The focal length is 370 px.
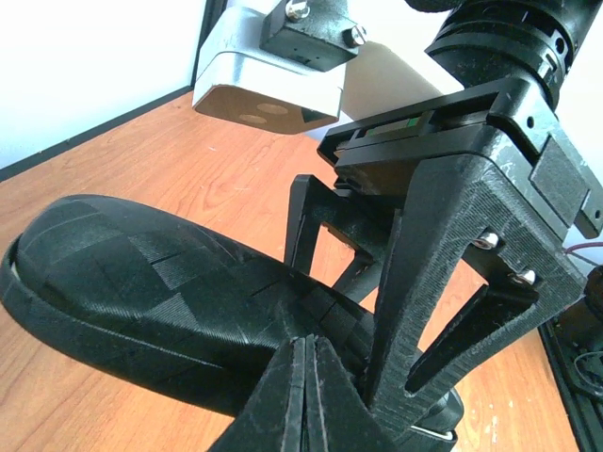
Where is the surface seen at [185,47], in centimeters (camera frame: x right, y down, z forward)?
(-21.8, -34.7, 70.5)

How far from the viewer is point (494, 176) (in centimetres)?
8.5

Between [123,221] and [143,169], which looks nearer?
[123,221]

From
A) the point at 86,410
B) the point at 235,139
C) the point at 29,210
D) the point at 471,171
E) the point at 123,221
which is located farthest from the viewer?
the point at 235,139

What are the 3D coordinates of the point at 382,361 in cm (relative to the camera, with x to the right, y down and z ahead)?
(2.1, 3.4, 9.4)

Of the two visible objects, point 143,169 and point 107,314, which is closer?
point 107,314

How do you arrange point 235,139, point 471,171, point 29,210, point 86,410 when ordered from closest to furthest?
point 471,171, point 86,410, point 29,210, point 235,139

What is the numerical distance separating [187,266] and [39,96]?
18.60 inches

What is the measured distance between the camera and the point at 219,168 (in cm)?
56.2

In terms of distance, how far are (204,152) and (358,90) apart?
0.493m

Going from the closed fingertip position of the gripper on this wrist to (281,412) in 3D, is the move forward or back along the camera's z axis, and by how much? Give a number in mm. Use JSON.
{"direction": "back", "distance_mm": 34}

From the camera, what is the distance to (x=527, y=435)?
0.394m

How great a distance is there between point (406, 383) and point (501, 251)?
4.6 centimetres

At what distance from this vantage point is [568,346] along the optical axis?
0.521m

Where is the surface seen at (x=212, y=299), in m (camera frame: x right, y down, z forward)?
(-0.023, 0.020, 0.100)

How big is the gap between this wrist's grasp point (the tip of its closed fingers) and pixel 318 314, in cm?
2.5

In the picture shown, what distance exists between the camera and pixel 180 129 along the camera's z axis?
23.93 inches

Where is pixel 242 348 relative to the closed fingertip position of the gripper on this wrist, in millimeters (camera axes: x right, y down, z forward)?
(-16, -3, 0)

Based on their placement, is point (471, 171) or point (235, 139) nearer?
point (471, 171)

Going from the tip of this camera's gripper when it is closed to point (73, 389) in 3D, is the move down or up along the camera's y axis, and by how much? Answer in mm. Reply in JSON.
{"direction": "down", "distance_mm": 88}

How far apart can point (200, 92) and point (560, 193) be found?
0.339 feet

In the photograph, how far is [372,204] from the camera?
0.159 m

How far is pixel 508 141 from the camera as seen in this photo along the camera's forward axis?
0.086m

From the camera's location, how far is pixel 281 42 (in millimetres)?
91

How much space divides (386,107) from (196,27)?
716 millimetres

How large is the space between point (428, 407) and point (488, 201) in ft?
0.197

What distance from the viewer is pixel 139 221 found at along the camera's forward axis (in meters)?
0.113
